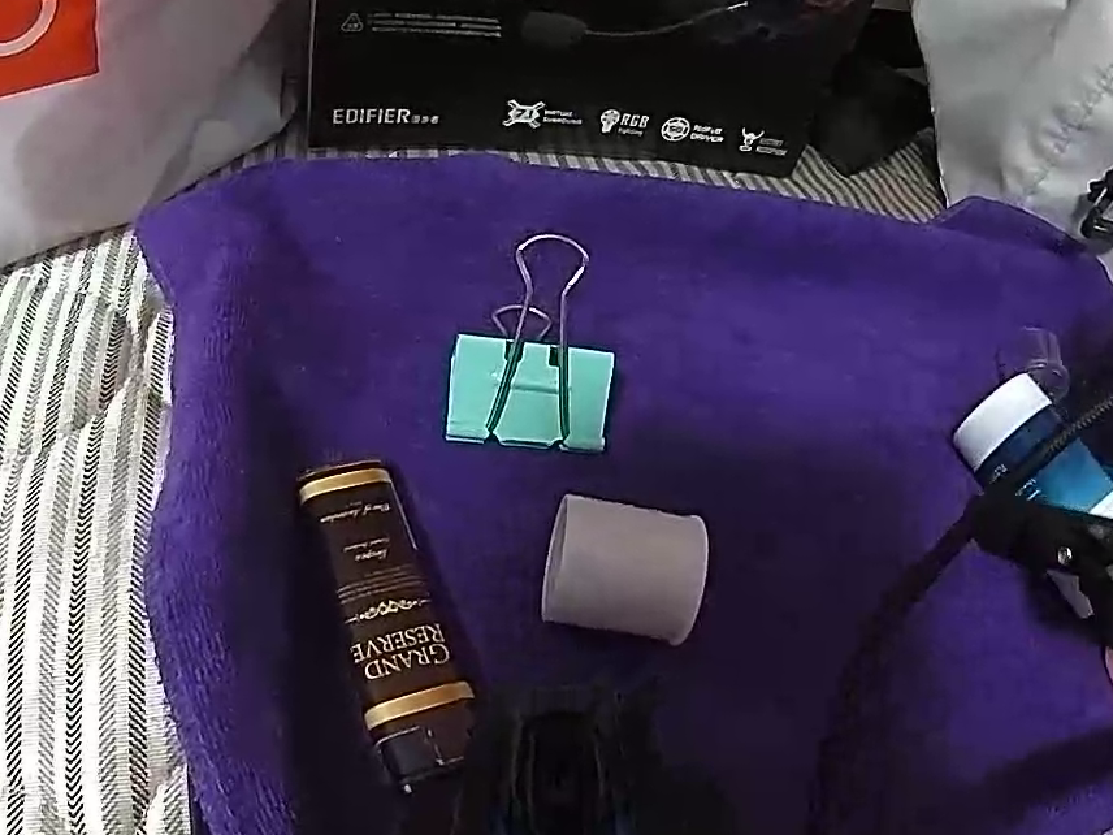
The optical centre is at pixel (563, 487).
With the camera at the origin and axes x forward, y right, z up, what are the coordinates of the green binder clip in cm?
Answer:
(20.2, -0.6, 3.2)
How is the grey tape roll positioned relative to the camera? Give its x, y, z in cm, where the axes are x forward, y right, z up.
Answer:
(16.5, 1.4, -1.0)
